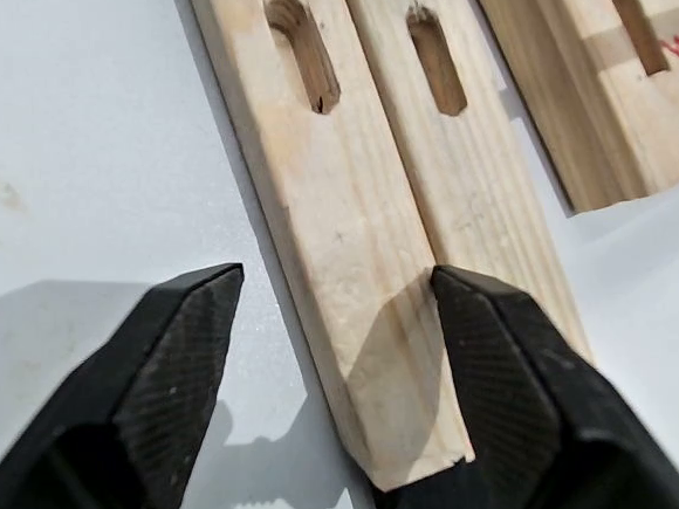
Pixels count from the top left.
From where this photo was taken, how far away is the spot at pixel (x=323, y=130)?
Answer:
10.2 cm.
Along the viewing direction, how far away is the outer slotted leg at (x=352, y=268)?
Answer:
9.7 cm.
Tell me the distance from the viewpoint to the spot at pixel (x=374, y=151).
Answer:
10.5 cm.
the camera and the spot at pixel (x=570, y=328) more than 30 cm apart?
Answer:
No.
